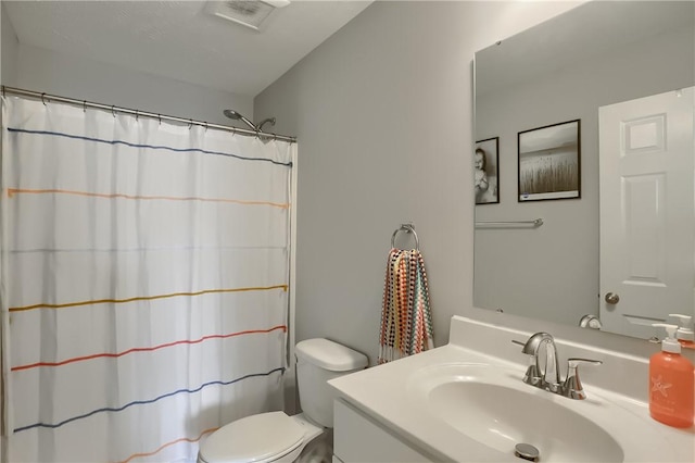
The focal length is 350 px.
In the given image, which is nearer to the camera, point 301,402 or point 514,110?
point 514,110

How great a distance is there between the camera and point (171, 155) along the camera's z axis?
5.76ft

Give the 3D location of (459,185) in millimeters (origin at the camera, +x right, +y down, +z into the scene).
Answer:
(395, -162, 1229)

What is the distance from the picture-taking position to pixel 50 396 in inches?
59.6

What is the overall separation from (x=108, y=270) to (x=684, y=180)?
206 cm

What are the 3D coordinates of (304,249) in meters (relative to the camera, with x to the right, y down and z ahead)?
(-0.26, 0.11, 2.10)

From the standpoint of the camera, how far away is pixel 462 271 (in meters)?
1.22

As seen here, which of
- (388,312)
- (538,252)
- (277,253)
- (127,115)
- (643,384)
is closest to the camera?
(643,384)

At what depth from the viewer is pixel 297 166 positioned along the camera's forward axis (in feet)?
7.08

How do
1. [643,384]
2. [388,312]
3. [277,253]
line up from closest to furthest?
[643,384] → [388,312] → [277,253]

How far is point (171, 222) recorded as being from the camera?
1.76m

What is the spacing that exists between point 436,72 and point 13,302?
75.8 inches

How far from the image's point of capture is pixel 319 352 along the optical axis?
1.64 meters

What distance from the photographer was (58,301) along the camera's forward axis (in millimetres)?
1511

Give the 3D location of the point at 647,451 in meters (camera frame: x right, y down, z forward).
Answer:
(0.55, 0.41, 0.65)

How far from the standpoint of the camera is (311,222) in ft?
6.68

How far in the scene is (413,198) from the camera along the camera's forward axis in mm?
1393

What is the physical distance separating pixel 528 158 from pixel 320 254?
1.18 m

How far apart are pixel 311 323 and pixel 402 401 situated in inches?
49.6

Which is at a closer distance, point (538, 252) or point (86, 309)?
point (538, 252)

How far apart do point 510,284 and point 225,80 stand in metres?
2.27

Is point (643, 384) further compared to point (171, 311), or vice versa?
point (171, 311)

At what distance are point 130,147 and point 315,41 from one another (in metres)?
1.10
